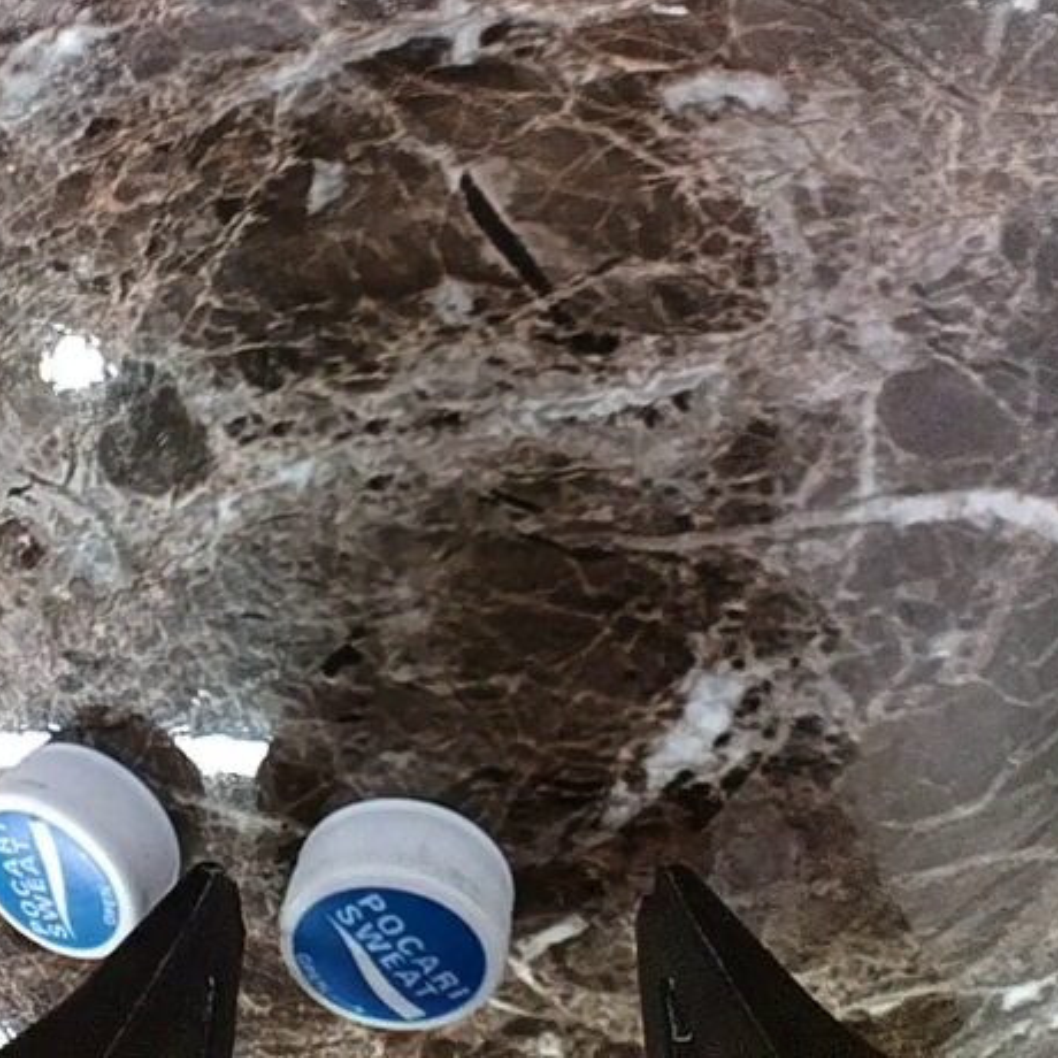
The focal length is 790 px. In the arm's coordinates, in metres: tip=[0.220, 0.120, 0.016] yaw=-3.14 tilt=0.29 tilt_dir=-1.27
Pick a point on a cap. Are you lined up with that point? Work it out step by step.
Cap: at (399, 907)
Spot straight below the gripper: (443, 907)
Offset right in the image ~ -0.005 m
Offset up in the image ~ 0.006 m
Image right, in the arm's axes = (cos(yaw), sin(yaw)) = (cos(-3.14), sin(-3.14)) = (-1.000, -0.002)
Image up, in the arm's axes = (-sin(yaw), cos(yaw)) = (0.002, -1.000)
Move = offset right * image right + offset up * image up = -0.005 * (-1.000, -0.002) + 0.006 * (0.002, -1.000) = (0.005, -0.006) m
Target = tip + move = (0.220, 0.120) + (0.005, -0.006) = (0.225, 0.114) m
Length of the move = sqrt(0.005**2 + (-0.006)**2) = 0.008 m
Lined up (within 0.02 m)? 0.008 < 0.02, so yes
